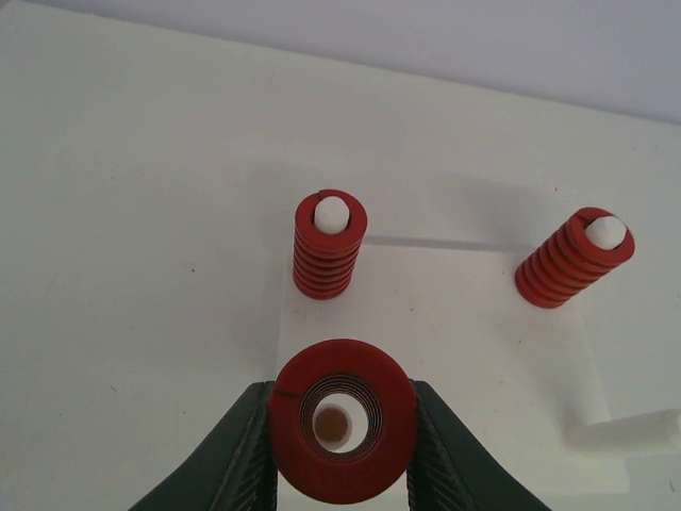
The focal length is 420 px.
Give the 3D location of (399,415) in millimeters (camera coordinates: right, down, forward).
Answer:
(12, 30, 79)

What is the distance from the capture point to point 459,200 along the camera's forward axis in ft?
0.87

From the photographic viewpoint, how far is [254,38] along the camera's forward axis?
0.32 m

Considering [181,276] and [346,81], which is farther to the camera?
[346,81]

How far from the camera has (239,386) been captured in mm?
197

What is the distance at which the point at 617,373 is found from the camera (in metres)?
0.22

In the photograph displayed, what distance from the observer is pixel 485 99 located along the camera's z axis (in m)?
0.31

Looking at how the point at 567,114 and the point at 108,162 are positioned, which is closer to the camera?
the point at 108,162

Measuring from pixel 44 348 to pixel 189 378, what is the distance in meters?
0.07

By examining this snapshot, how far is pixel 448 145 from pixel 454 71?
7.9cm

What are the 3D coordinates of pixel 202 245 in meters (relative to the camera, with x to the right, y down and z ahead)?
(-0.075, -0.008, 0.231)

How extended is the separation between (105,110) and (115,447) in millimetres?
208

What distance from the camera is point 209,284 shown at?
22.0cm

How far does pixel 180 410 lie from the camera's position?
0.19m

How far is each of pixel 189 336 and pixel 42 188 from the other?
12.8 cm

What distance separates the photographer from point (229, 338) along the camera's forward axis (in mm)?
208

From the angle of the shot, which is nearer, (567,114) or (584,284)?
(584,284)
